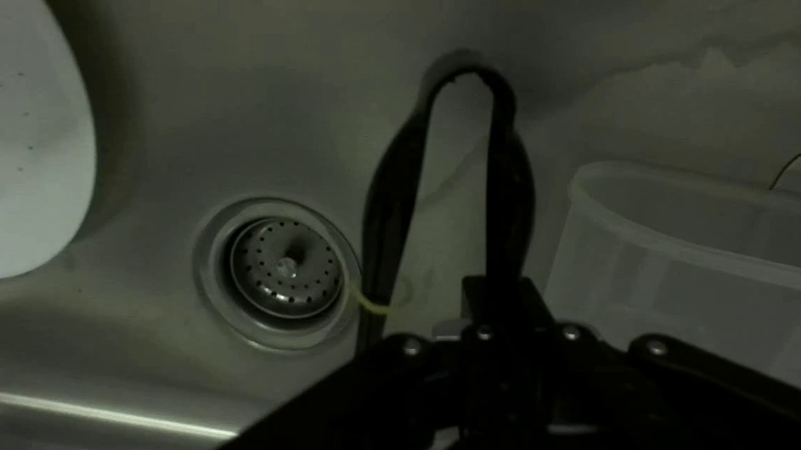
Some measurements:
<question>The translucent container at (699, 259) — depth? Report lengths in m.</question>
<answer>0.195 m</answer>
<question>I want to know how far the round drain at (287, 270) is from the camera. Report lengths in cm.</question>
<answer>34.4 cm</answer>
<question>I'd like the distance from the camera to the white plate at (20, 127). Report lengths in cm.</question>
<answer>29.0 cm</answer>
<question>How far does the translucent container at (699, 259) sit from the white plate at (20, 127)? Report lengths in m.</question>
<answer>0.347 m</answer>
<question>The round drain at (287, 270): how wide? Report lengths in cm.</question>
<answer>7.5 cm</answer>
